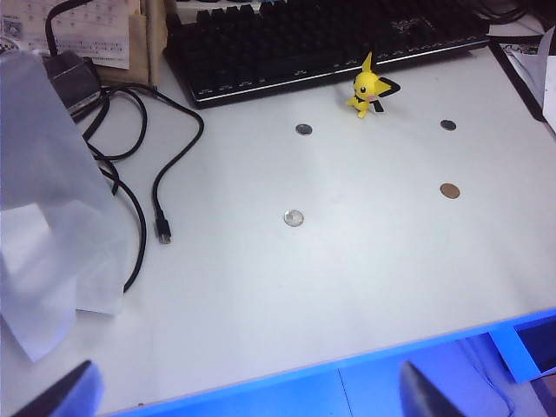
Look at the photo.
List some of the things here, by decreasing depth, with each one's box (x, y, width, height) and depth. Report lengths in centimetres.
silver coin: [440, 120, 16, 11]; 48.2 cm
black keyboard: [165, 0, 323, 108]; 45.8 cm
silver coin: [295, 123, 18, 13]; 44.7 cm
yellow Pichu figurine: [346, 52, 54, 66]; 44.3 cm
brown paper bag: [96, 0, 72, 86]; 42.8 cm
copper coin: [440, 183, 20, 16]; 41.5 cm
white printed paper: [0, 0, 129, 69]; 41.4 cm
black power adapter: [44, 0, 57, 116]; 39.3 cm
silver coin: [283, 209, 21, 18]; 37.0 cm
black USB cable: [117, 83, 87, 161]; 33.9 cm
white plastic bag: [0, 51, 129, 310]; 29.5 cm

